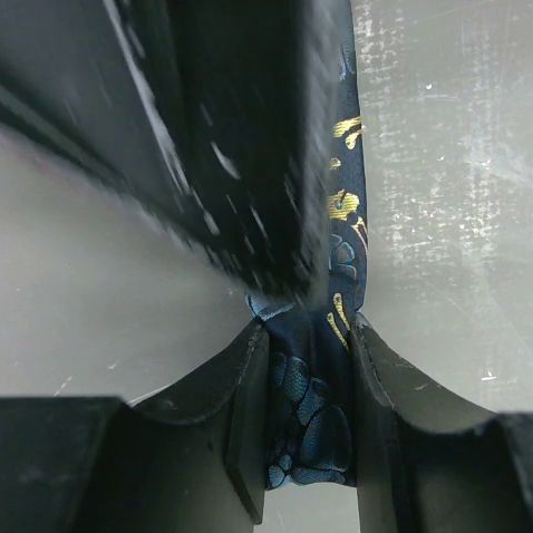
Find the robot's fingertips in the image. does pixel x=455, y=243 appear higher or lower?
higher
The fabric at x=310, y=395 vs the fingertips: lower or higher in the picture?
lower
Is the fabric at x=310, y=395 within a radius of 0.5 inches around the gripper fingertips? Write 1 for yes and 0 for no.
0
